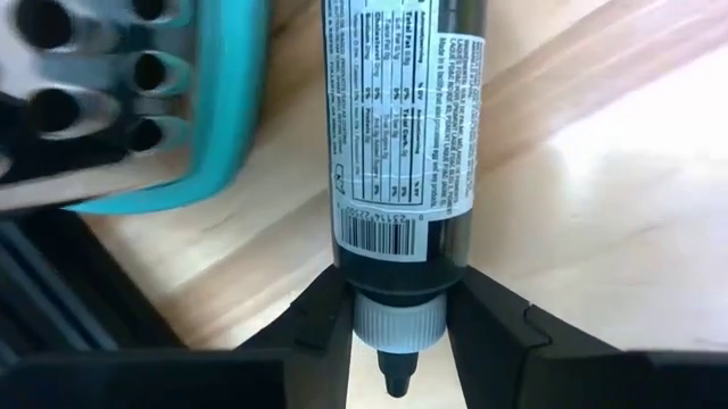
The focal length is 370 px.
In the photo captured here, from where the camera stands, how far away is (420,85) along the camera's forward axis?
0.228 feet

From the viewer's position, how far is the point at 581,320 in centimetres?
10.8

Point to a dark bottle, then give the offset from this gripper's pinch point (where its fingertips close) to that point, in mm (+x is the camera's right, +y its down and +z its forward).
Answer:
[405,135], offset (-3, -33, -37)

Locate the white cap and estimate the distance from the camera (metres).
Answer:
(399,325), 0.087 metres

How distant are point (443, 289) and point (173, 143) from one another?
68mm

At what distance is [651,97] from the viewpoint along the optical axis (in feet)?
0.286

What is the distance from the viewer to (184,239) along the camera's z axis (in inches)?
5.19

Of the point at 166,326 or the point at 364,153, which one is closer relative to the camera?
the point at 364,153

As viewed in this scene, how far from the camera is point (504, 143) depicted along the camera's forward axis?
3.85 inches

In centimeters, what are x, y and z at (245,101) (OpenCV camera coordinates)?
(-2.9, -2.5, 8.7)

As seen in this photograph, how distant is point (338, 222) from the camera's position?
86mm

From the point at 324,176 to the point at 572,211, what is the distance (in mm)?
71

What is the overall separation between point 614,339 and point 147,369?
0.398 feet

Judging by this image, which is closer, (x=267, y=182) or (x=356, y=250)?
(x=356, y=250)

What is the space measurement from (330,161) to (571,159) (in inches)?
2.47

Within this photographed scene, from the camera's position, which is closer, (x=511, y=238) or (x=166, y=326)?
(x=511, y=238)

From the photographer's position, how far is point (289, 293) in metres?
0.129

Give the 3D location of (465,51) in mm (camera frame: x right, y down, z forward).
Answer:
(19, -30, 71)

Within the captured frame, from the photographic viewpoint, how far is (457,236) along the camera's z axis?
82mm
